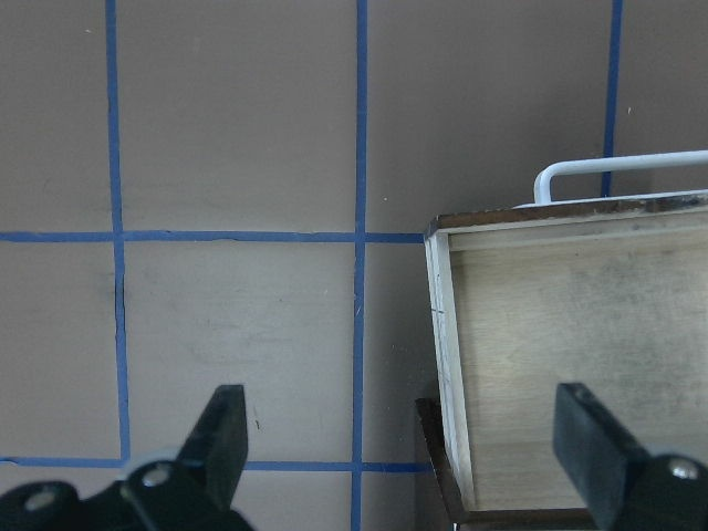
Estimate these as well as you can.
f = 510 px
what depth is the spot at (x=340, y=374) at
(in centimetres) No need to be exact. 52 cm
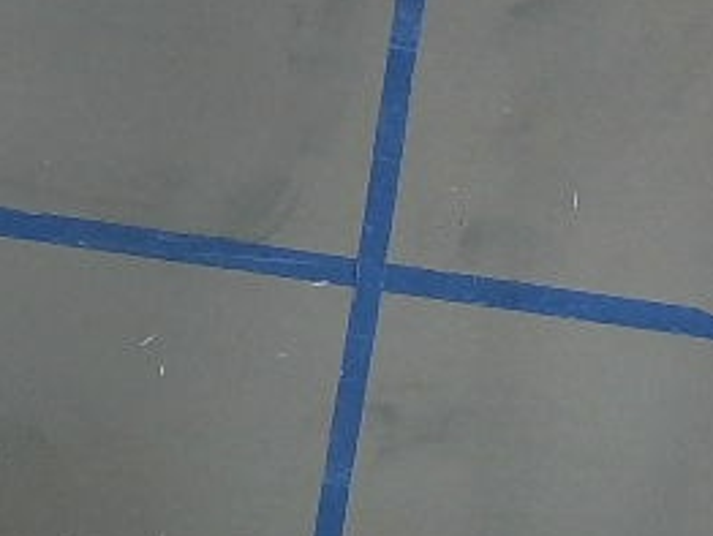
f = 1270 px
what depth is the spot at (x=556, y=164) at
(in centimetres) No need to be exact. 44 cm
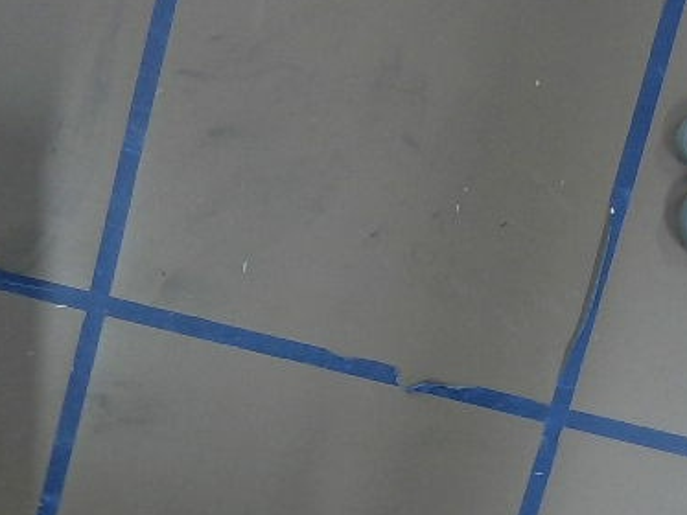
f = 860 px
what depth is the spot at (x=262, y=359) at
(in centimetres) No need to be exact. 43 cm
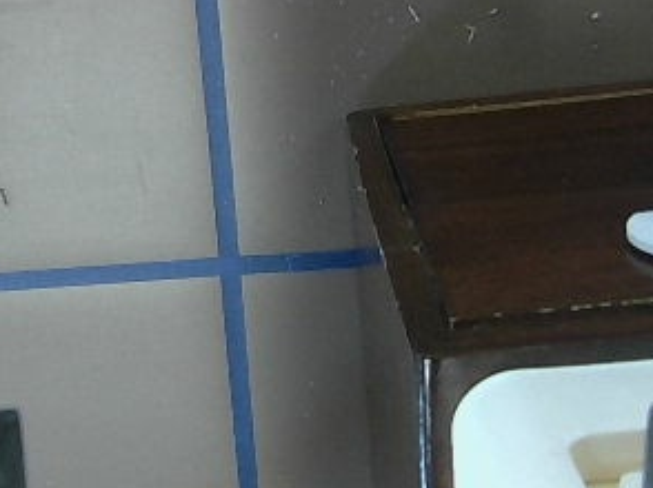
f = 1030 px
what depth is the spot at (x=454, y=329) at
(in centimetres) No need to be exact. 29 cm
